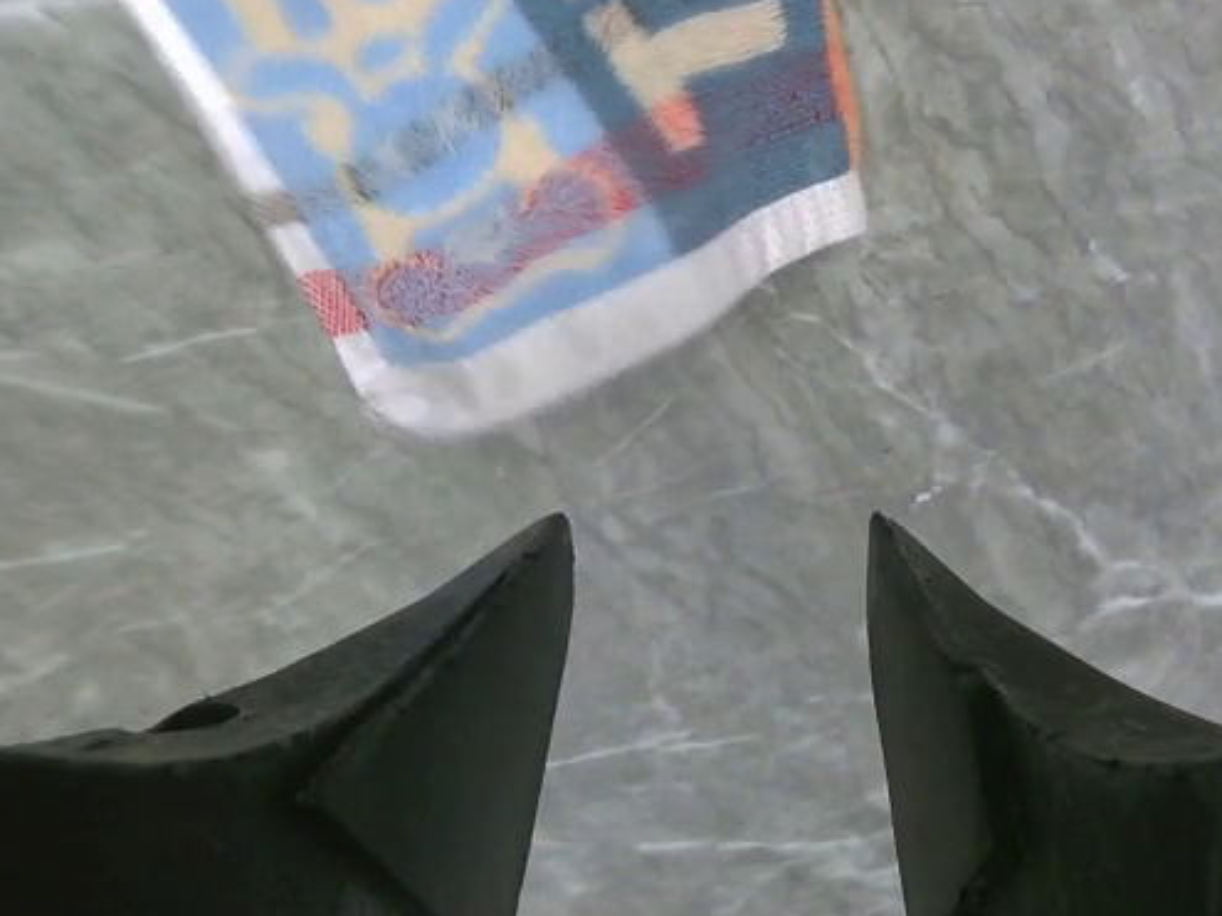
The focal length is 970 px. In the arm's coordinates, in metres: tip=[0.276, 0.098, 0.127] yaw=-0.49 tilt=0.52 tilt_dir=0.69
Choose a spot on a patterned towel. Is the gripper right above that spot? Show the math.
Patterned towel: pixel (519, 82)
Spot straight below the gripper: (638, 325)
Offset right in the image ≈ -0.025 m
Offset up in the image ≈ 0.062 m
Image right, in the arm's axes = (cos(yaw), sin(yaw)) = (cos(-0.49), sin(-0.49)) = (0.882, -0.471)
Image up, in the arm's axes = (-sin(yaw), cos(yaw)) = (0.471, 0.882)
Move = offset right × image right + offset up × image up = -0.025 × (0.882, -0.471) + 0.062 × (0.471, 0.882) = (0.007, 0.066) m
Goal = tip + move = (0.276, 0.098) + (0.007, 0.066) = (0.283, 0.164) m
Length of the move = √(0.007² + 0.066²) = 0.066 m
Lined up (within 0.02 m)? 0.066 ≥ 0.02, so no
